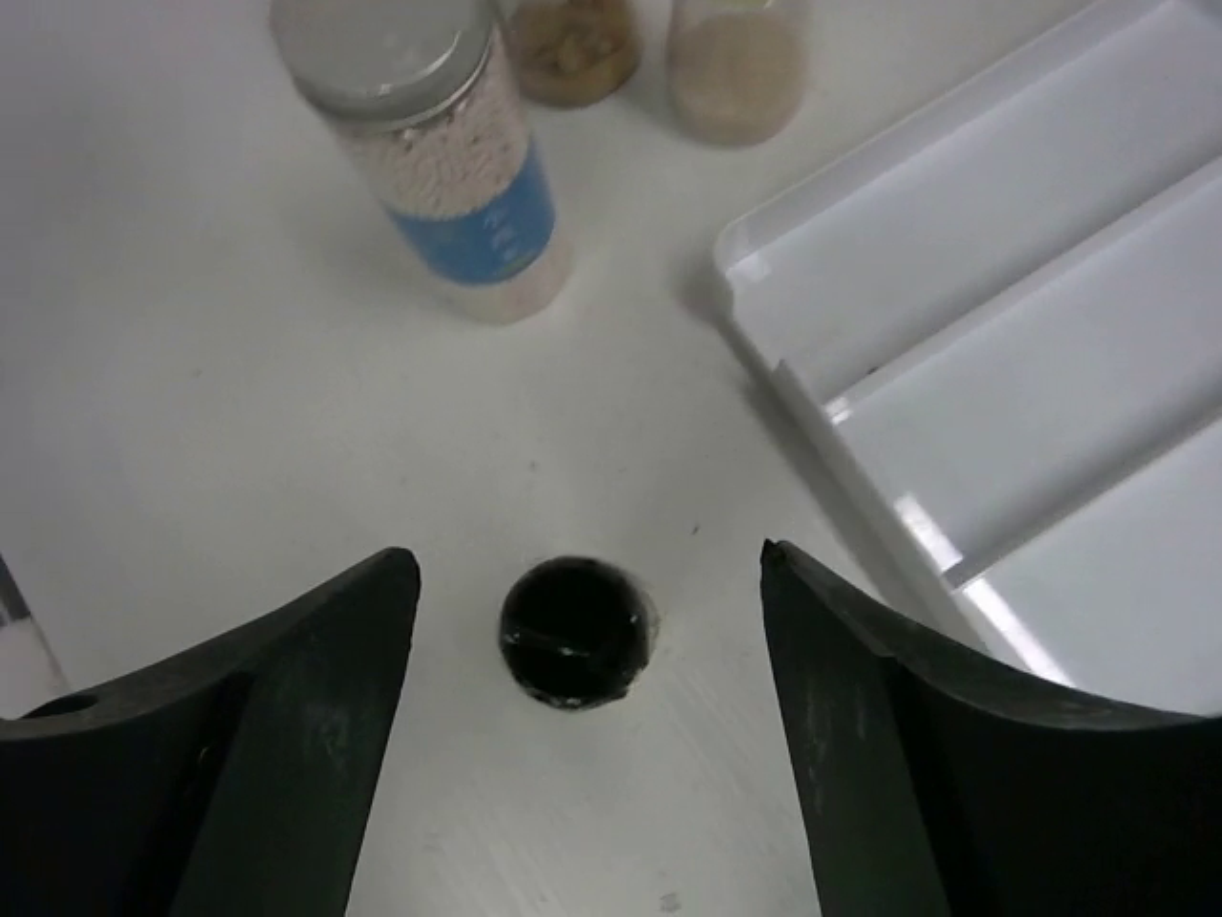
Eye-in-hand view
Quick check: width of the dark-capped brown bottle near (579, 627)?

I'd put it at 0.041 m.

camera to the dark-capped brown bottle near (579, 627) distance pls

I'd estimate 0.199 m.

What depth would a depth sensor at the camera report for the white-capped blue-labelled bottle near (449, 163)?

Around 0.221 m.

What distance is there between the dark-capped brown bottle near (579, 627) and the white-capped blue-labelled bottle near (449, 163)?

My estimate is 0.139 m.

